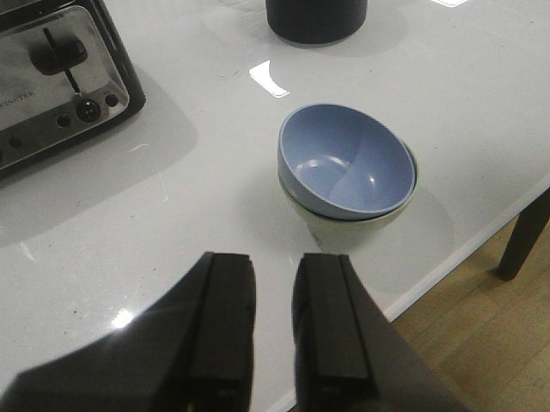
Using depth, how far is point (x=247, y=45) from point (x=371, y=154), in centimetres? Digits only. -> 32.8
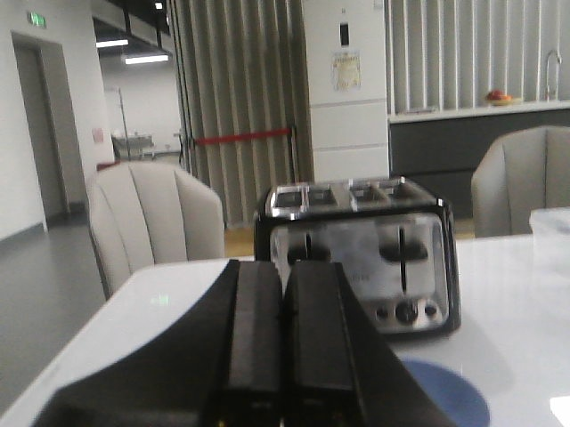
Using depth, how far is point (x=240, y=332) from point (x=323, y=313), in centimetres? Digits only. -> 1.8
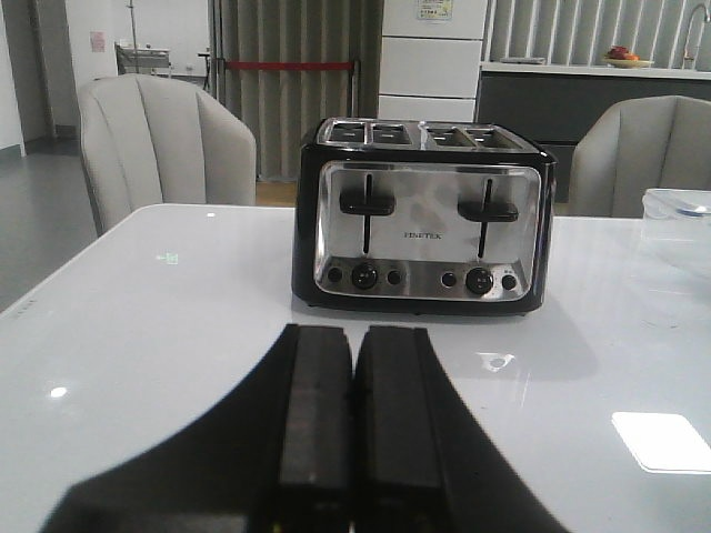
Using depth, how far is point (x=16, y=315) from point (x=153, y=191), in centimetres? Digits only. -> 105.7
